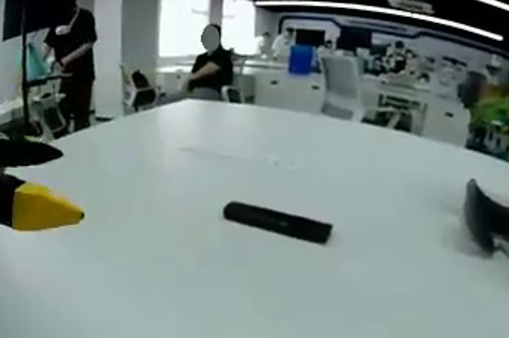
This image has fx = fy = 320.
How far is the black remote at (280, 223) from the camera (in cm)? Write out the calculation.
Physical size ≈ 15.0 cm
Opposite edges: (224, 209), (328, 235)
Apparent size = √((328 - 224)² + (235 - 209)²) = 107 px
Distance from the camera = focal length · physical size / apparent size = 320 · 15.0 / 107 = 44.9 cm
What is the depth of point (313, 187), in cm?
55.7
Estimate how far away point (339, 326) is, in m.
0.29
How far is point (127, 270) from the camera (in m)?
0.33
